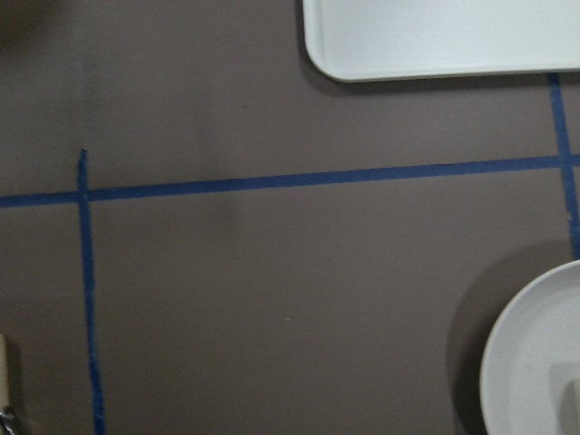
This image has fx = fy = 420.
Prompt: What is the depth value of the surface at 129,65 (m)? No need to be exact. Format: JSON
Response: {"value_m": 0.37}

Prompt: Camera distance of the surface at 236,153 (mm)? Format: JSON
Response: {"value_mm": 356}

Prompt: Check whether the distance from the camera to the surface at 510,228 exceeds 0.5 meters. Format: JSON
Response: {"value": false}

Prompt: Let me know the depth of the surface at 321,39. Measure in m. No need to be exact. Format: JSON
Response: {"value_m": 0.36}

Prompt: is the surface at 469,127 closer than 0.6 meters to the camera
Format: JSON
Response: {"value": true}

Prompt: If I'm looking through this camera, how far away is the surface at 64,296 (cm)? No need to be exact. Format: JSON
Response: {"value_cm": 35}

